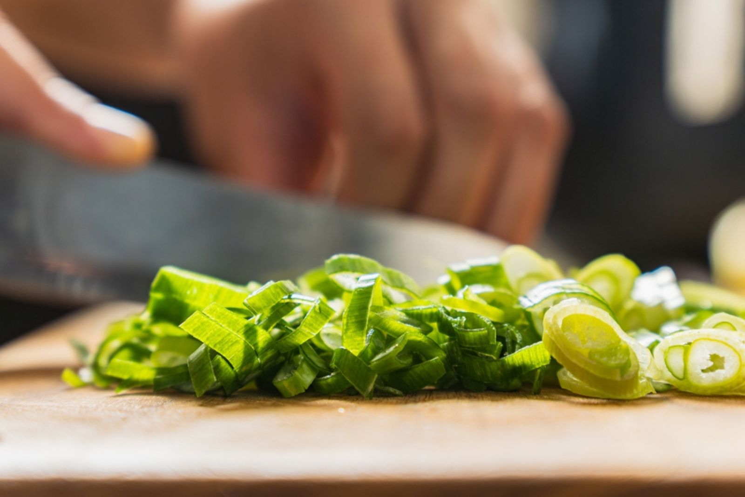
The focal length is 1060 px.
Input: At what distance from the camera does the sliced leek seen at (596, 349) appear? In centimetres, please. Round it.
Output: From where the picture was taken, the sliced leek seen at (596, 349) is about 19 cm away.
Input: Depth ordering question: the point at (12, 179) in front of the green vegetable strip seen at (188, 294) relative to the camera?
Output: Nope.
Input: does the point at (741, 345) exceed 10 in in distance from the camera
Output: Nope.
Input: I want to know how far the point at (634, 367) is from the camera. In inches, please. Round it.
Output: From the lens, the point at (634, 367) is about 8 in away.
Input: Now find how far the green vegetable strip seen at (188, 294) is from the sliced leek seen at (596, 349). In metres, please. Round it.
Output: The green vegetable strip seen at (188, 294) lies at a distance from the sliced leek seen at (596, 349) of about 0.08 m.
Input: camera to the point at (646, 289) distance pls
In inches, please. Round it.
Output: From where the picture was taken, the point at (646, 289) is about 9 in away.
